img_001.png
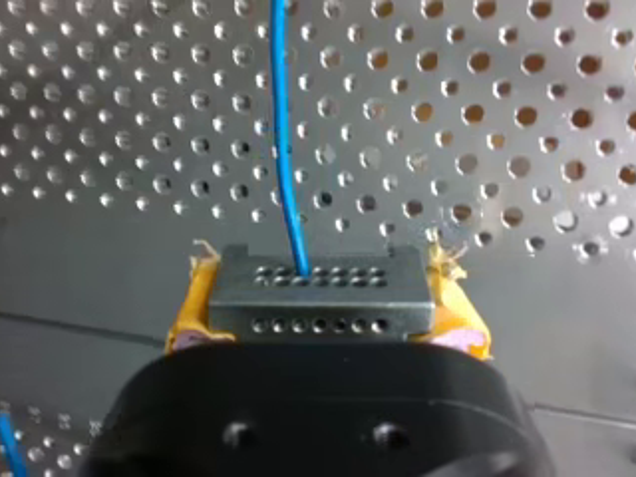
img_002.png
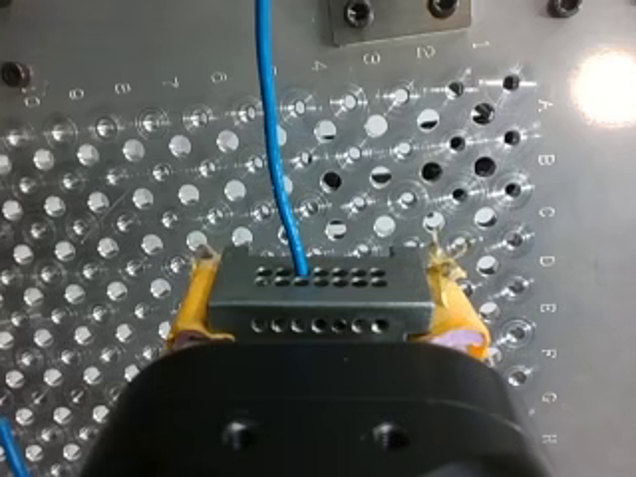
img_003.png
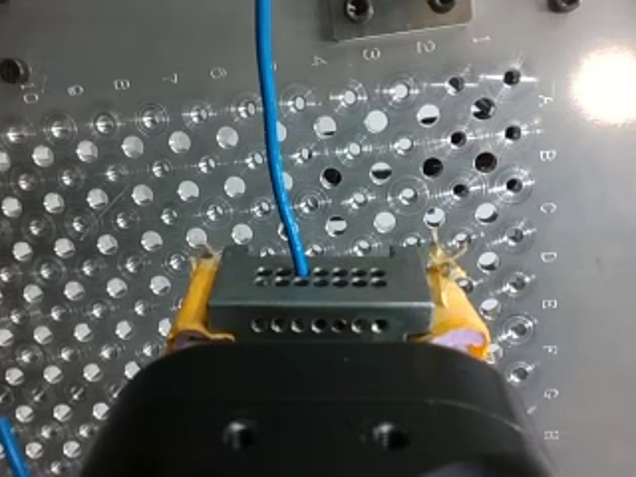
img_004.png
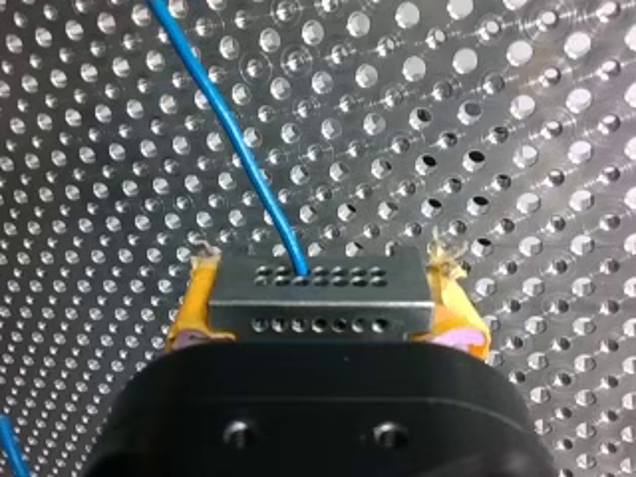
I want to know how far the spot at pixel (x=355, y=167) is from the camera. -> 26.7 centimeters
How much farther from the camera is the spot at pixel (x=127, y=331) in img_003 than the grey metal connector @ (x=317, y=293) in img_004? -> 16.4 centimeters
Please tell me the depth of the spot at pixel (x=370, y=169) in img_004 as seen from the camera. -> 26.5 centimeters
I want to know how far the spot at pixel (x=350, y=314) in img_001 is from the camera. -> 10.9 centimeters
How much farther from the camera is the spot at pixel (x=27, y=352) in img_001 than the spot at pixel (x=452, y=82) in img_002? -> 9.4 centimeters
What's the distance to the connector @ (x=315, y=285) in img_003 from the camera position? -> 11.4 centimeters
